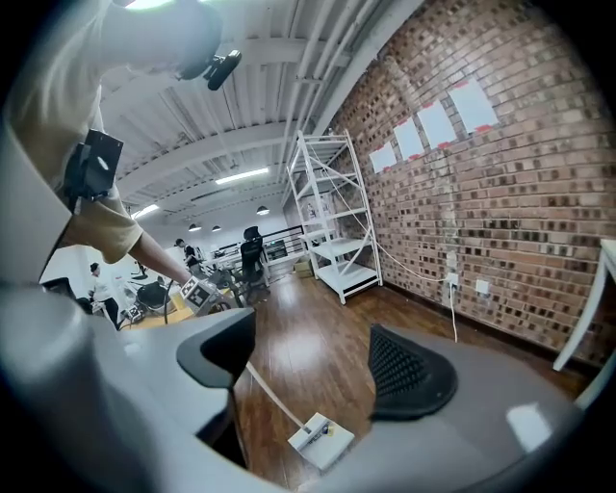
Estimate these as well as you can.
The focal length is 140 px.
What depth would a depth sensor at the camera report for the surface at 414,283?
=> 1.23 metres
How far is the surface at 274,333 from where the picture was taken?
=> 1.38 metres
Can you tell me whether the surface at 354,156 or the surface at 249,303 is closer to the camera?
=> the surface at 354,156
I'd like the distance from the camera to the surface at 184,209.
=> 4.30 metres
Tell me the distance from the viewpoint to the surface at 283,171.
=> 4.15 metres
